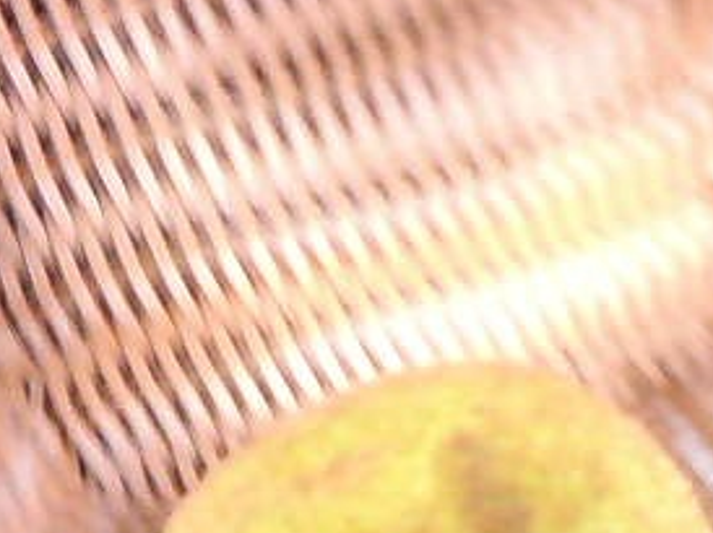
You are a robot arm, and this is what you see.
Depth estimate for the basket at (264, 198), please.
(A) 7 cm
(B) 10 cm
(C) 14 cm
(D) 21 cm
(D)
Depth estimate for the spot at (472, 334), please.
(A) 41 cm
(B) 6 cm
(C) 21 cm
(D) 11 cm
(C)
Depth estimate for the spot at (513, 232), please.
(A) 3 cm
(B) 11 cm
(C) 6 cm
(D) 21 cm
(D)
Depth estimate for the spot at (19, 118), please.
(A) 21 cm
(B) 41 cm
(A)
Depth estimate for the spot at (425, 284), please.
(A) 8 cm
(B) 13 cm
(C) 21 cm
(C)
